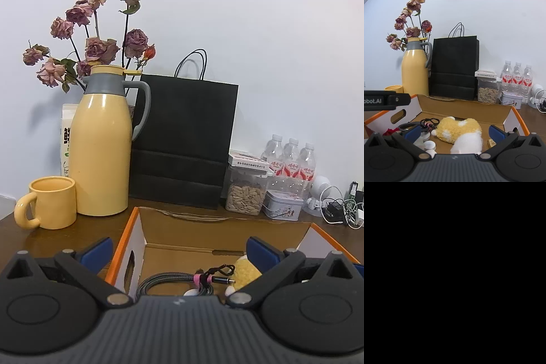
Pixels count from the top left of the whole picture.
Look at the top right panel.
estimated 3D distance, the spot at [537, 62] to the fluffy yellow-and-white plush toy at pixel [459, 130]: 59.4 cm
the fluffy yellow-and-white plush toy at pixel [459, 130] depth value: 19.8 cm
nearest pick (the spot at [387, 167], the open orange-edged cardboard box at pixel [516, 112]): the spot at [387, 167]
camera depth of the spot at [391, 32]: 76.0 cm
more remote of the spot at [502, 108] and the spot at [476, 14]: the spot at [476, 14]
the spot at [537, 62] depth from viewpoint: 45.1 cm
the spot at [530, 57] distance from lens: 46.4 cm
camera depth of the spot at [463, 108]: 32.1 cm
